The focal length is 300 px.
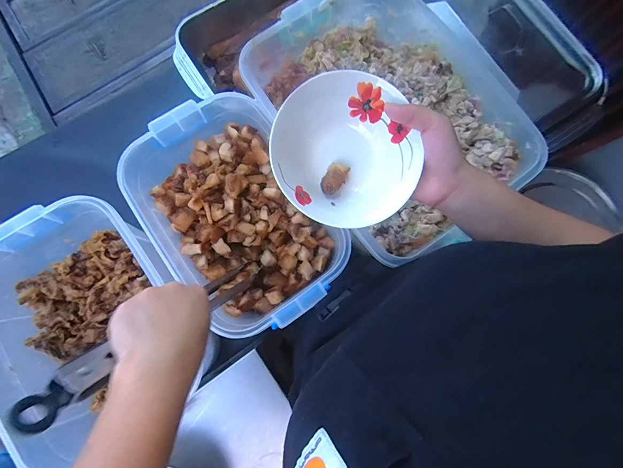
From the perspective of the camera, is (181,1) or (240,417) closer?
(240,417)

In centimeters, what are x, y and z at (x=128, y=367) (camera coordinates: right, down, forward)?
(-12.8, 9.3, 21.3)

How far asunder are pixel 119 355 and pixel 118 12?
202.1cm

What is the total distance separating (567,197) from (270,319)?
1039 millimetres

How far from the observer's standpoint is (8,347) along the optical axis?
0.431 metres

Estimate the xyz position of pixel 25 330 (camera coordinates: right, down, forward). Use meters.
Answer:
(-0.437, 0.147, 0.466)

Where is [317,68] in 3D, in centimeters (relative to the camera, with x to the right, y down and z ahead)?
(1.1, -28.0, 51.6)

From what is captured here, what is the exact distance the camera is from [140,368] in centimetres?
21.4

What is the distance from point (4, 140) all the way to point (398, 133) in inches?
83.28

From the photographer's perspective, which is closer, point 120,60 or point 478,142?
point 478,142

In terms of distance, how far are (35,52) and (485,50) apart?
2.033m

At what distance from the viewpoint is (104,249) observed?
0.518 meters

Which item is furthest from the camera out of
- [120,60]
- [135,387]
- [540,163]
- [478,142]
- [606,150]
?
[120,60]

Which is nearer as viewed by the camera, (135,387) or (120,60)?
(135,387)

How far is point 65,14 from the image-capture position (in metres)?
1.584

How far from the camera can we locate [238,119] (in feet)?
1.661

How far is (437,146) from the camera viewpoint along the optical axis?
0.281 meters

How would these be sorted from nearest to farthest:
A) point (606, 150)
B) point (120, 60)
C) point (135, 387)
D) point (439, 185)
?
1. point (135, 387)
2. point (439, 185)
3. point (606, 150)
4. point (120, 60)

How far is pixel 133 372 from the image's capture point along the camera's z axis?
0.211m

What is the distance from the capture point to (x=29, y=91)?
1462mm

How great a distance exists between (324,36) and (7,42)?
1.980 meters

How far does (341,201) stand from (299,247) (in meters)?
0.209

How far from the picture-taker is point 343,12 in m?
0.522
